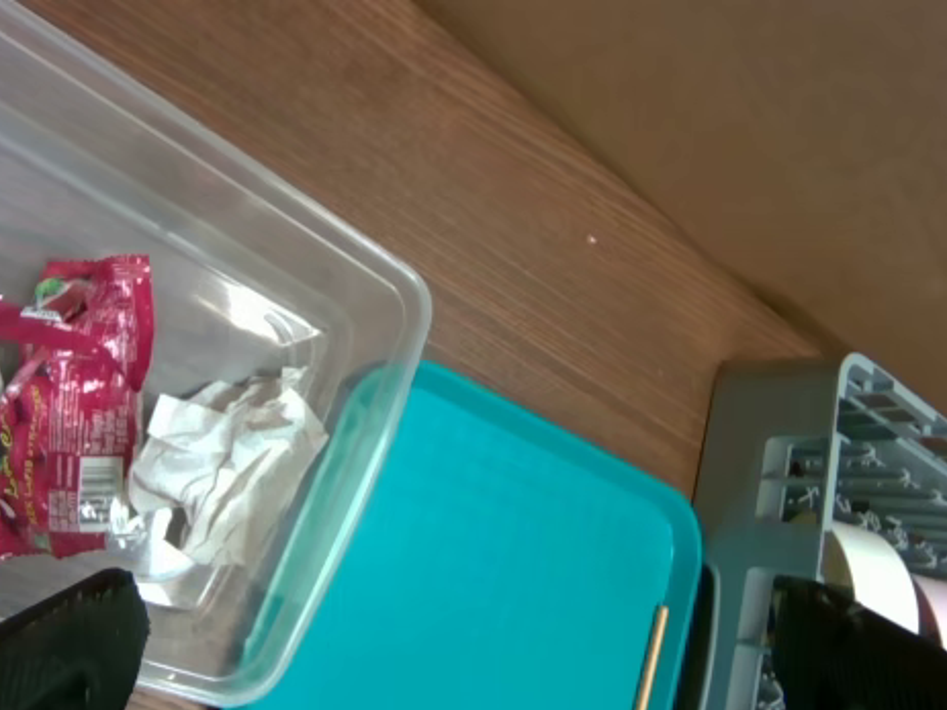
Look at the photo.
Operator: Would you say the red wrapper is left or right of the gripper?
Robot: Left
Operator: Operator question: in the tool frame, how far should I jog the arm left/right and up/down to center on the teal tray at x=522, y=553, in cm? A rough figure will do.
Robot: 4 cm right, 22 cm down
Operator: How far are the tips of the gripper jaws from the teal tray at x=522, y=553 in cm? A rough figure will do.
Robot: 34 cm
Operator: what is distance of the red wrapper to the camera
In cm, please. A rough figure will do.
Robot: 28 cm
